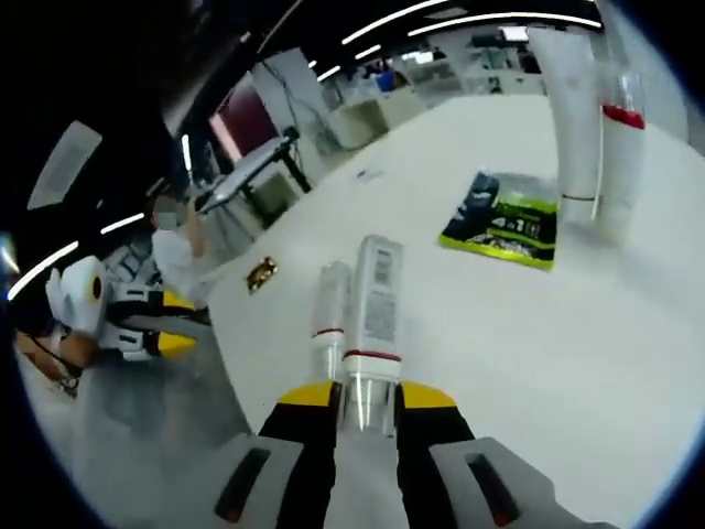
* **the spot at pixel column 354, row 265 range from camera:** 268 mm
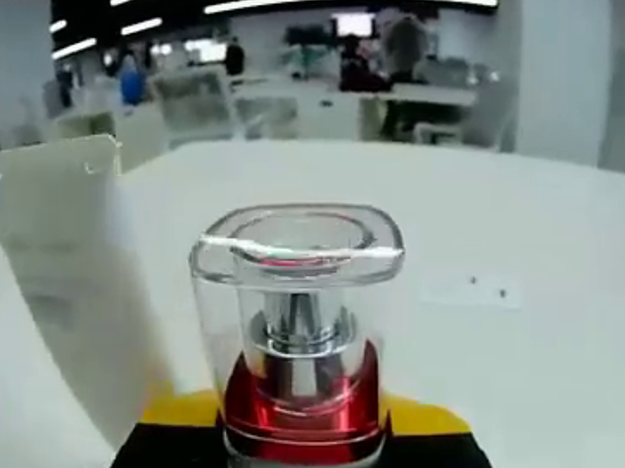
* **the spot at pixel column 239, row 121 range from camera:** 1758 mm
